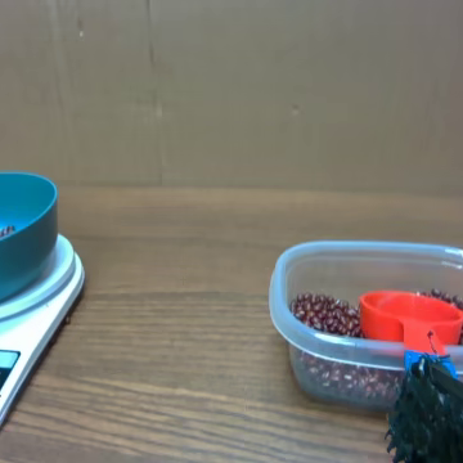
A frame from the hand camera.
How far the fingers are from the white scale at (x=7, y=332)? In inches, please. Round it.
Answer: 11 inches
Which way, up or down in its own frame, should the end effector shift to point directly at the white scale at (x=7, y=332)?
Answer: down
